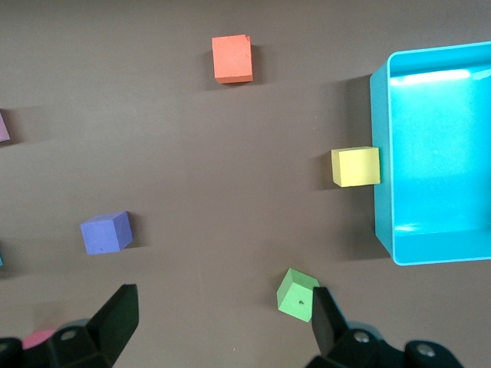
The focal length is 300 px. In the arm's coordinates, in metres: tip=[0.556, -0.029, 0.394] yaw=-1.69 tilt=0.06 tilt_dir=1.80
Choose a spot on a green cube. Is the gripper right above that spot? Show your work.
Green cube: pixel (297, 294)
Going straight down, the gripper lands at: (252, 187)
Offset right in the image ≈ 0.079 m
Offset up in the image ≈ -0.181 m
Image right, in the arm's axes = (cos(yaw), sin(yaw)) = (cos(-1.69), sin(-1.69)) = (-0.119, -0.993)
Image up, in the arm's axes = (-sin(yaw), cos(yaw)) = (0.993, -0.119)
Move = offset right × image right + offset up × image up = 0.079 × (-0.119, -0.993) + (-0.181) × (0.993, -0.119) = (-0.189, -0.057) m
New position = tip + move = (0.556, -0.029) + (-0.189, -0.057) = (0.367, -0.086) m
Distance to move = √((-0.189)² + (-0.057)²) = 0.197 m
Lined up (within 0.02 m)? 0.197 ≥ 0.02, so no
